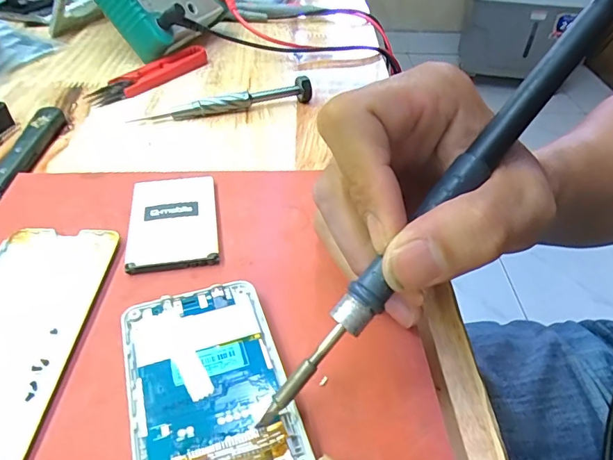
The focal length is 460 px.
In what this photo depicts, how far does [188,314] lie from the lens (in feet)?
0.572

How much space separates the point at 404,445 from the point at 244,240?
111 mm

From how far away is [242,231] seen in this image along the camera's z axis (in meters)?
0.219

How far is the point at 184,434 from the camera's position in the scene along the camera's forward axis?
14.2cm

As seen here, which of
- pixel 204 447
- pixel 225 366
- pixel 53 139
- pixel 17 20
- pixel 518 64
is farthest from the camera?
pixel 518 64

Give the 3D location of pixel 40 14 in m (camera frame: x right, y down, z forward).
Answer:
(-0.248, -0.202, 0.431)

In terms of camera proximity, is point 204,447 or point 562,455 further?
point 562,455

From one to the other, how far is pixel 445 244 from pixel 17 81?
35.1cm

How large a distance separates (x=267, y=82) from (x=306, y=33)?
119 millimetres

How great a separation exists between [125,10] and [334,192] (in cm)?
27.5

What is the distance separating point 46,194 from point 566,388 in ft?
1.105

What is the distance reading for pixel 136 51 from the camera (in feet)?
1.227

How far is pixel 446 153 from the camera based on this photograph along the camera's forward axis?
0.166 meters

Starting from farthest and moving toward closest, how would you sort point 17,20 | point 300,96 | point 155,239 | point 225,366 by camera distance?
point 17,20
point 300,96
point 155,239
point 225,366

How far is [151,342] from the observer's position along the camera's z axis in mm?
166

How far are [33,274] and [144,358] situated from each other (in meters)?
0.074

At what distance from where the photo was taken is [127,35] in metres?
0.362

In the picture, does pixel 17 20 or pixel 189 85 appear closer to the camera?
pixel 189 85

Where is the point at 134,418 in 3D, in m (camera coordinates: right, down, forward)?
(-0.054, 0.060, 0.146)

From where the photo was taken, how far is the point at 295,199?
0.239m

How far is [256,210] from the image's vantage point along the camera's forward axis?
9.12 inches

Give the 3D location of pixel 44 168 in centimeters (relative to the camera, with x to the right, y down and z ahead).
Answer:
(-15.2, -3.6, 26.9)
